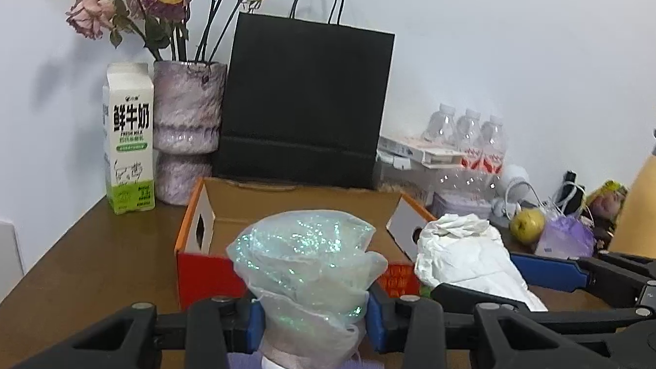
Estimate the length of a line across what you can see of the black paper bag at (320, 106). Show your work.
Actual size ≈ 25.5 cm
Opposite edges: (224, 93), (382, 116)
Apparent size = √((382 − 224)² + (116 − 93)²) = 160 px
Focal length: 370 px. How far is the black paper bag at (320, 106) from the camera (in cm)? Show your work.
Depth = focal length × actual size ÷ apparent size = 370 × 25.5 ÷ 160 = 59.0 cm
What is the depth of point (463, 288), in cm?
16.6
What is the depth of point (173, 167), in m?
0.58
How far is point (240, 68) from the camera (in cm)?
54.1
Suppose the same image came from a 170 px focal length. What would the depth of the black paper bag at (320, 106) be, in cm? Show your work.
Depth = focal length × actual size ÷ apparent size = 170 × 25.5 ÷ 160 = 27.1 cm
